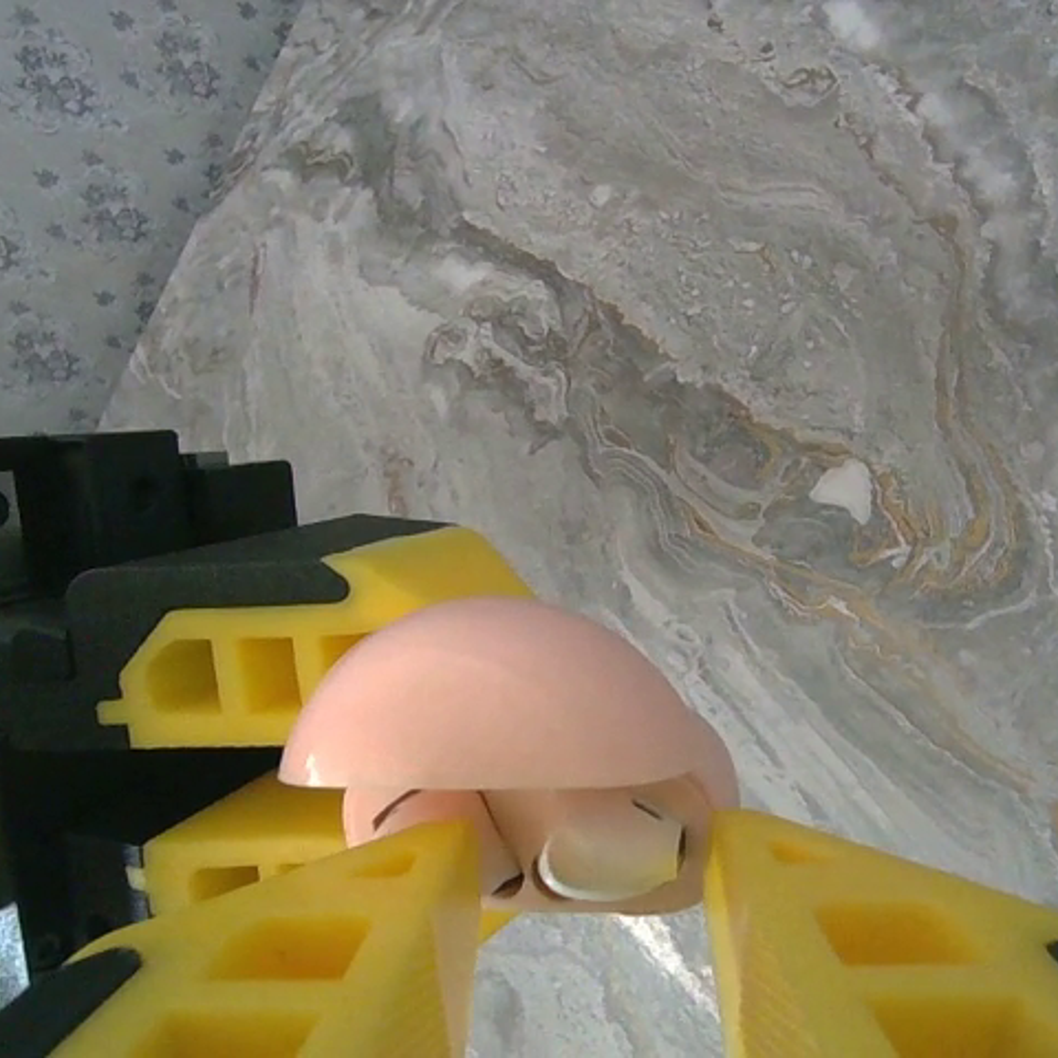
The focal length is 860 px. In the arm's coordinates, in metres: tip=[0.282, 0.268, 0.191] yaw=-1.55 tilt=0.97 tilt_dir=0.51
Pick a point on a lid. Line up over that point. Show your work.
Lid: pixel (505, 706)
Going straight down, the gripper lands at: (592, 855)
Error right in the picture ≈ 0.003 m
Error up in the picture ≈ 0.013 m
Picture right, in the arm's axes = (cos(yaw), sin(yaw)) = (cos(-1.55), sin(-1.55)) = (0.021, -1.000)
Picture up, in the arm's axes = (-sin(yaw), cos(yaw)) = (1.000, 0.021)
Move = error right × picture right + error up × picture up = 0.003 × (0.021, -1.000) + 0.013 × (1.000, 0.021) = (0.013, -0.003) m
Goal = tip + move = (0.282, 0.268) + (0.013, -0.003) = (0.295, 0.265) m
Distance to move = √(0.013² + (-0.003)²) = 0.013 m
Already lined up (within 0.02 m)? 0.013 < 0.02, so yes
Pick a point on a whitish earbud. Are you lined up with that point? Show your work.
Whitish earbud: pixel (616, 851)
Going straight down, the gripper lands at: (592, 855)
Error right in the picture ≈ 0.003 m
Error up in the picture ≈ 0.000 m
Picture right, in the arm's axes = (cos(yaw), sin(yaw)) = (cos(-1.55), sin(-1.55)) = (0.021, -1.000)
Picture up, in the arm's axes = (-sin(yaw), cos(yaw)) = (1.000, 0.021)
Move = error right × picture right + error up × picture up = 0.003 × (0.021, -1.000) + 0.000 × (1.000, 0.021) = (0.000, -0.003) m
Goal = tip + move = (0.282, 0.268) + (0.000, -0.003) = (0.282, 0.265) m
Distance to move = √(0.000² + (-0.003)²) = 0.003 m
Lined up (within 0.02 m)? 0.003 < 0.02, so yes
